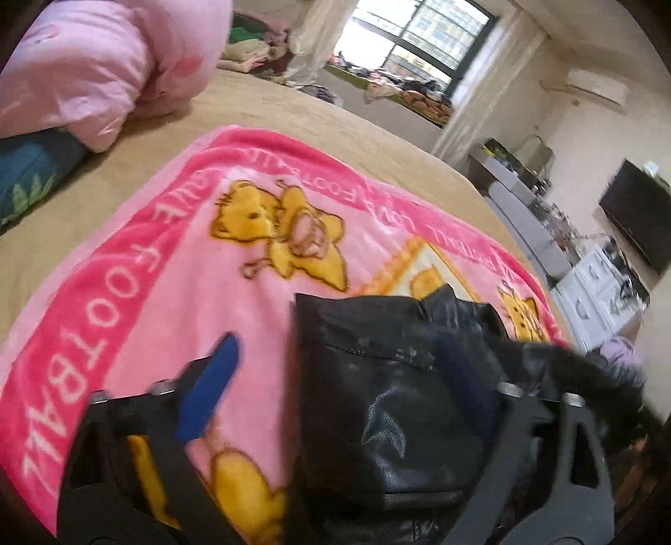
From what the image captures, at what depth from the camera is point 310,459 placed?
0.15m

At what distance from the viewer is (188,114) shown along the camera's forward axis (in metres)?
0.53

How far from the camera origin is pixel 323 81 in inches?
82.89

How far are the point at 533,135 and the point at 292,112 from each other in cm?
278.4

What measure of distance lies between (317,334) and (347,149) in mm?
685

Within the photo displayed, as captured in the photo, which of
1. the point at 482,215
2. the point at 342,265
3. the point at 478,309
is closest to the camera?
the point at 342,265

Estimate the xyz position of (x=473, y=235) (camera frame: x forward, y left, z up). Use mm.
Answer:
(658, -394, 89)

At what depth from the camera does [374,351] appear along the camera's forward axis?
22.4cm

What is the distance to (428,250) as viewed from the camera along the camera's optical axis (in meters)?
0.48

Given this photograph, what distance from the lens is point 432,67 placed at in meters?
2.37

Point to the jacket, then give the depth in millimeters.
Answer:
(377, 403), 178 millimeters

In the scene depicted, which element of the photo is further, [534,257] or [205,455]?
[534,257]

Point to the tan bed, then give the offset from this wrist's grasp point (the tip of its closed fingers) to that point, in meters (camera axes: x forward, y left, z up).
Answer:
(293, 108), offset (0.784, 0.171, 0.689)

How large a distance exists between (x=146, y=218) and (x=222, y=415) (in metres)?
0.25

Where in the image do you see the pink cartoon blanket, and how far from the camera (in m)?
(167, 268), 0.229 m

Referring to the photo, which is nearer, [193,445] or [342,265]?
[193,445]

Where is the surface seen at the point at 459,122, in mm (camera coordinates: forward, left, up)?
(2130, -1270, 1483)

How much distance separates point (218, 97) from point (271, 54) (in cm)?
118.3

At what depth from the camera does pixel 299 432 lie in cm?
17.6

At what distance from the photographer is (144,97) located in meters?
0.35
